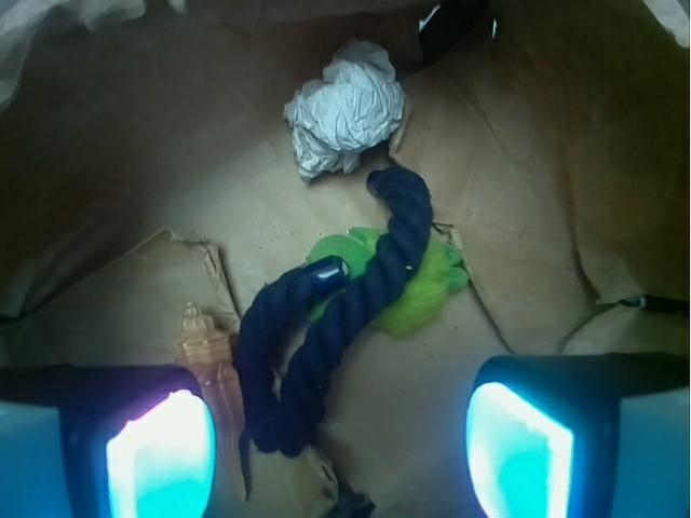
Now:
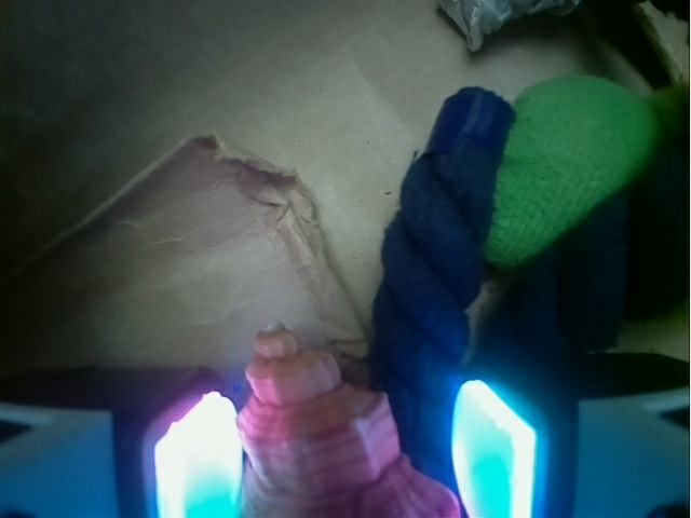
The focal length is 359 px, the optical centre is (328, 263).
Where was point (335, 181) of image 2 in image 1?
[235, 241]
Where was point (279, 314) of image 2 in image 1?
[202, 298]
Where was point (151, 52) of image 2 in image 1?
[156, 178]
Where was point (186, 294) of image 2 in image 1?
[163, 285]
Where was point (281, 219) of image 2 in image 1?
[204, 257]
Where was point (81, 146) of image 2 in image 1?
[122, 217]
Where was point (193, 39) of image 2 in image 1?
[175, 173]
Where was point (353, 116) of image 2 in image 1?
[248, 210]
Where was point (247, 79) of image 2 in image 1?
[200, 189]
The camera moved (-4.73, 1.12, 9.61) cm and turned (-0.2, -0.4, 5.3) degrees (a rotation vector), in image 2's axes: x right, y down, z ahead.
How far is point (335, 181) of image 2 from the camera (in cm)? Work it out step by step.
Match in image 1: (235, 241)
Lens distortion: small
With the camera's turn undone = (235, 241) rotated by (0.2, 0.4, -5.3) degrees = (236, 248)
Shift in x = 236 - 335 = -99 px
Pixels from centre = 236 - 328 = -92 px
Depth = (focal length · move right - pixels from centre · move ahead) / shift = (359 · (-4.73) - (-92) · 9.61) / (-99) = (-1698.07 - (-884.12)) / (-99) = -813.95 / (-99) = 8.2 cm
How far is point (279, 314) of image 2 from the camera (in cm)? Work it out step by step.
Match in image 1: (202, 298)
Lens distortion: small
With the camera's turn undone = (202, 298) rotated by (0.2, 0.4, -5.3) degrees = (209, 308)
Shift in x = 209 - 279 = -70 px
Pixels from centre = 209 - 328 = -119 px
Depth = (focal length · move right - pixels from centre · move ahead) / shift = (359 · (-4.73) - (-119) · 9.61) / (-70) = (-1698.07 - (-1143.59)) / (-70) = -554.48 / (-70) = 7.9 cm
